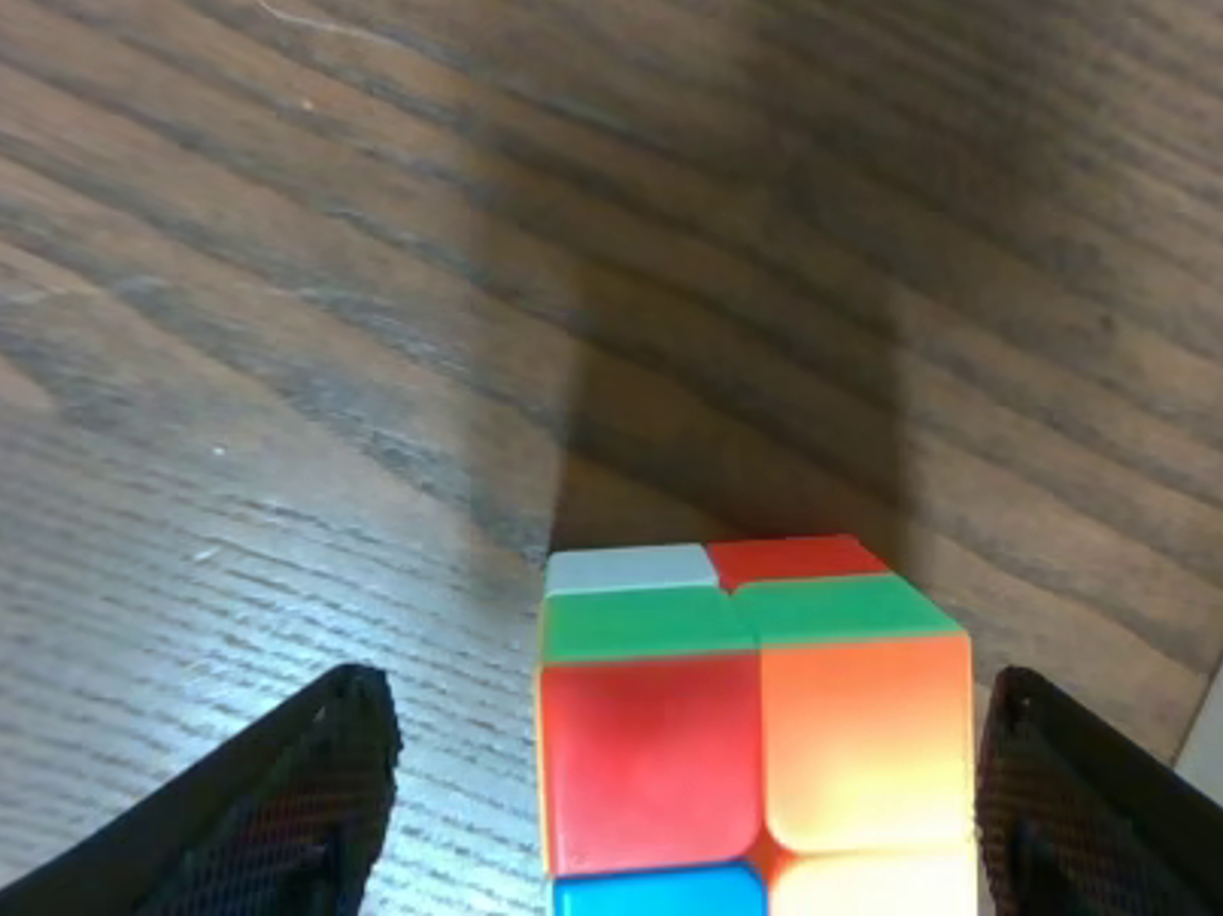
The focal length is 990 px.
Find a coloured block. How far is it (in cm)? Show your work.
Pixel: (653, 781)
Endpoints: (543, 771), (758, 757)
Span in the image = √((758 − 543)² + (771 − 757)²) = 215 px
Actual span ≈ 2.4 cm
Distance from the camera = focal length × actual span / span in the image = 990 × 2.4 / 215 = 11.1 cm
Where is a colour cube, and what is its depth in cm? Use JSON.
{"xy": [757, 674], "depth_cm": 10.9}
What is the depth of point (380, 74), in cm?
14.9
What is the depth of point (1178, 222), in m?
0.164
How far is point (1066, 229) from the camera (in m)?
0.162
